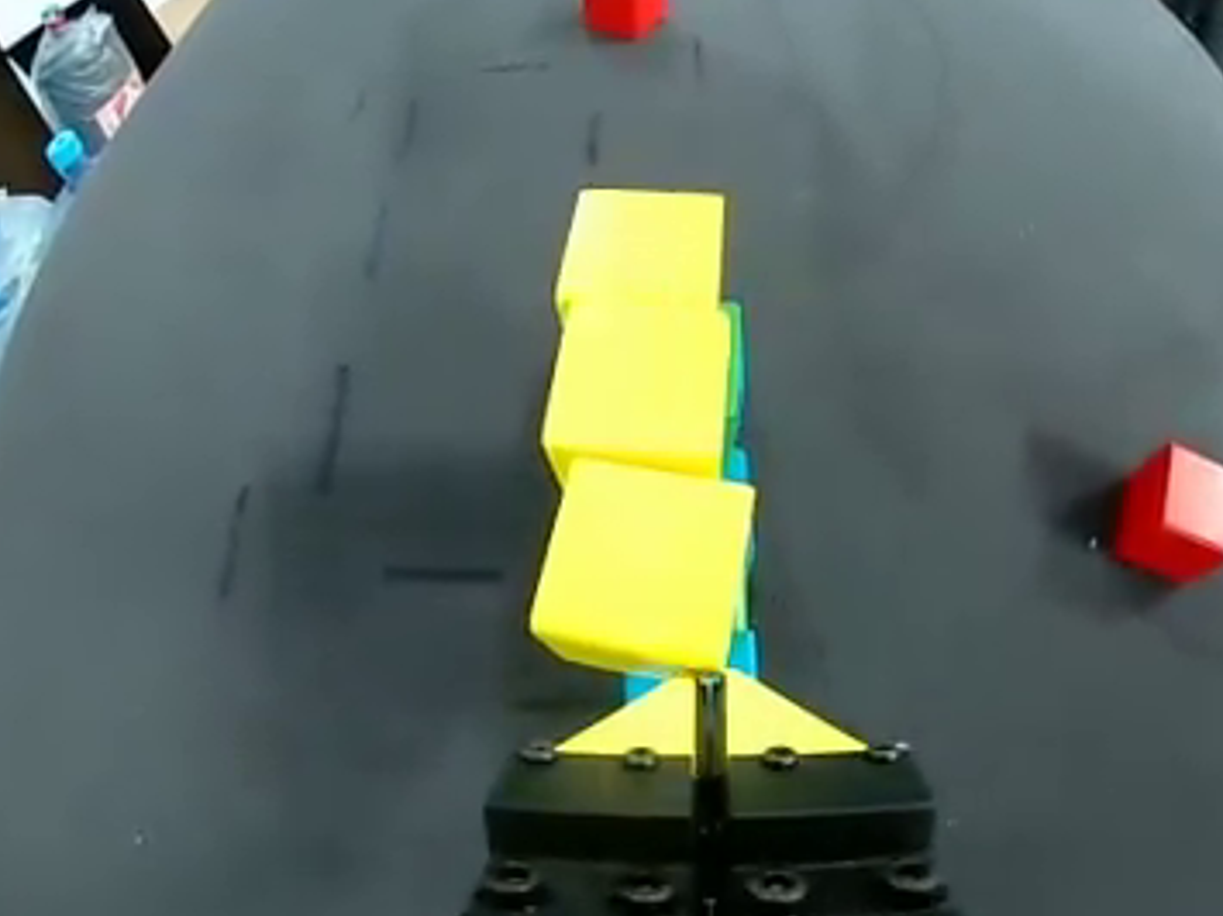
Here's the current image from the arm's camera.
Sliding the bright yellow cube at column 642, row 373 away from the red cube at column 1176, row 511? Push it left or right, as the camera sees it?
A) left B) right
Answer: A
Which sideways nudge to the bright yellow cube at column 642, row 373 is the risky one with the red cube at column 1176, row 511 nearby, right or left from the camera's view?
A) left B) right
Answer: B
